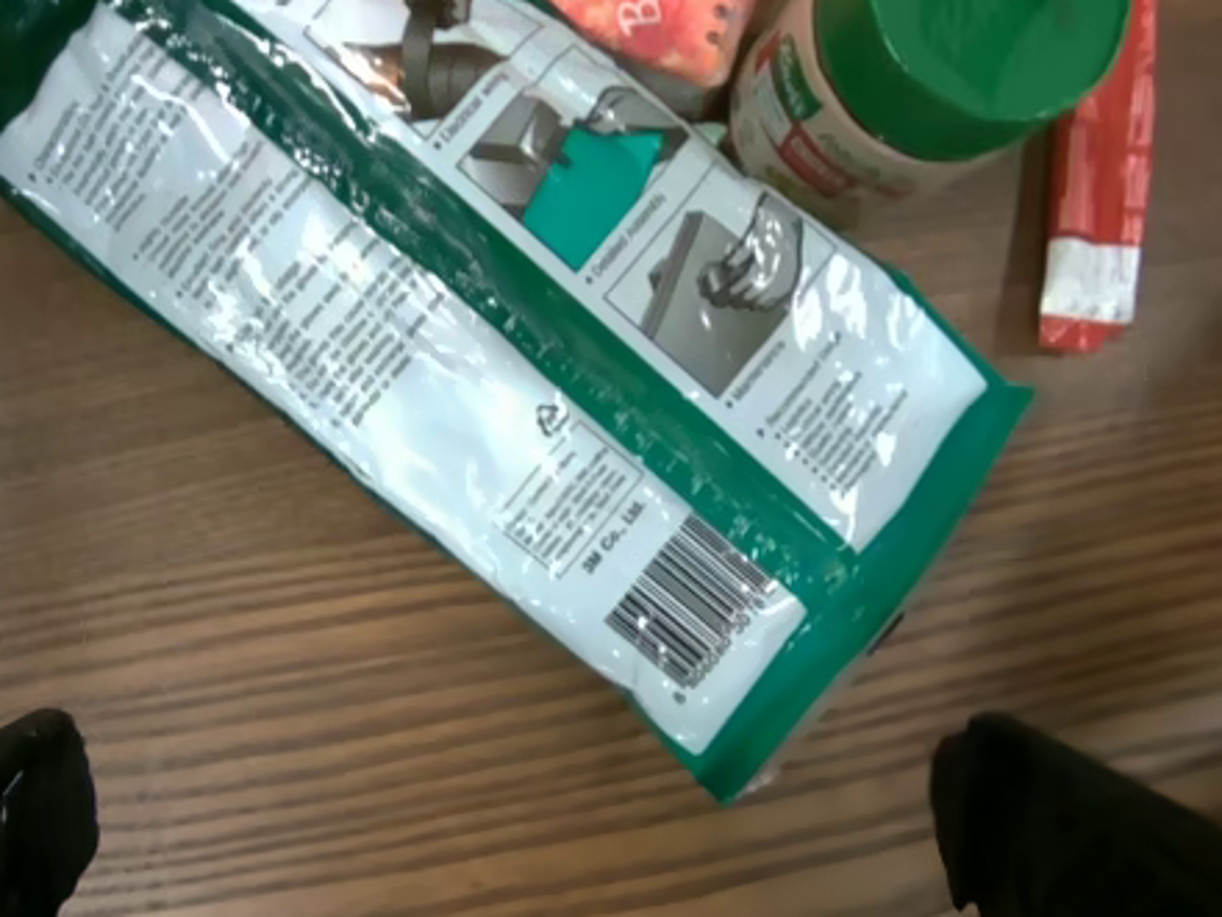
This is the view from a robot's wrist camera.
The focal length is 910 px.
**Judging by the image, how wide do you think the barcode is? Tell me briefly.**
Side to side, the width of the barcode is about 3.6 centimetres.

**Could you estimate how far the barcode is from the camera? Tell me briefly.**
The barcode has a depth from the camera of 23.1 centimetres.

